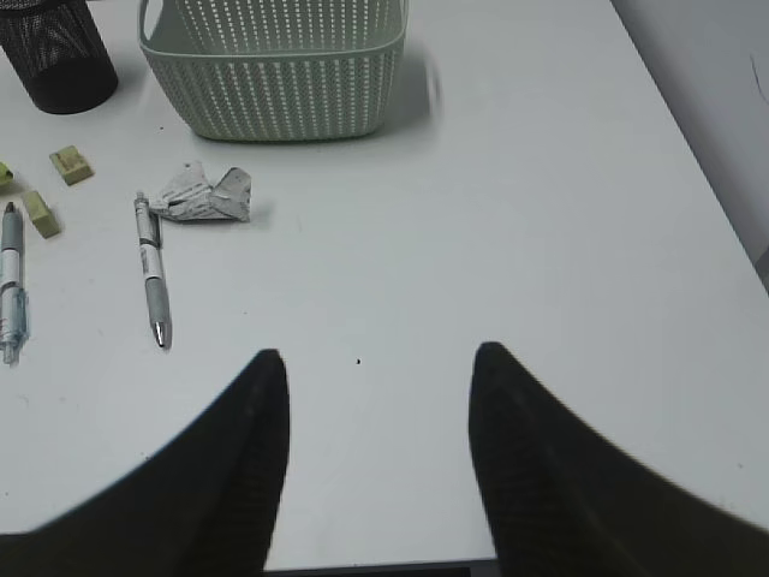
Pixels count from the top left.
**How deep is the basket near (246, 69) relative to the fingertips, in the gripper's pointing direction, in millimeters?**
about 357 millimeters

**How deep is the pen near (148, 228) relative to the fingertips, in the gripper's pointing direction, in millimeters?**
about 319 millimeters

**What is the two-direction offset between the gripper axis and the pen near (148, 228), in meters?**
0.168 meters left, then 0.085 meters down

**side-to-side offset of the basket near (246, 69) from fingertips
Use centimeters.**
9.1 centimeters left

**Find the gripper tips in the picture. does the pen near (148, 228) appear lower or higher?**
higher

